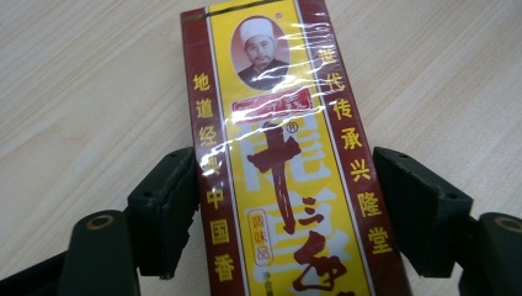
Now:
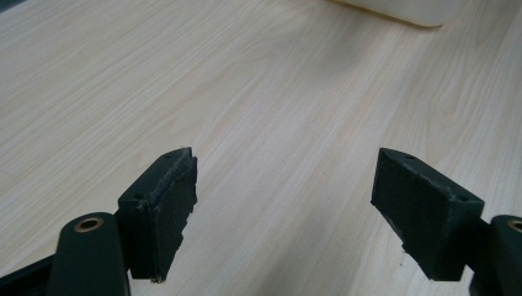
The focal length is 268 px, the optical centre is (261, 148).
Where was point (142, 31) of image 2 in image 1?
out of view
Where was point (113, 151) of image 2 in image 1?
[136, 11]
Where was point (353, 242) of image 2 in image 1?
[485, 206]
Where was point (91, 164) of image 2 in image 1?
[106, 27]
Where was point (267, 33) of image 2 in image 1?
out of view
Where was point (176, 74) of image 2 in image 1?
out of view
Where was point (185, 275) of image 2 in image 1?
hidden
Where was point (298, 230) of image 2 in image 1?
hidden
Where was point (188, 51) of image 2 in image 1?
out of view
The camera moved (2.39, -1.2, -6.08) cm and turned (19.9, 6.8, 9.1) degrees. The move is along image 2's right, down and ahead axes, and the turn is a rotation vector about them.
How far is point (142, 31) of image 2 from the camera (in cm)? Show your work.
Match in image 1: out of view, so can't triangulate
Estimated depth ~ 30.6 cm
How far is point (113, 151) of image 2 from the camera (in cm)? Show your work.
Match in image 1: (136, 11)
Lens distortion: small
With the camera's turn undone = (136, 11) rotated by (-19.9, -6.8, -9.1) degrees = (97, 131)
Shift in y = 131 - 151 = -20 px
Pixels from centre = 131 - 148 = -17 px
Depth = (focal length * move down - pixels from centre * move ahead) / shift = (268 * (-1.2) - (-17) * (-6.08)) / (-20) = (-321.6 - 103.36) / (-20) = -424.96 / (-20) = 21.2 cm
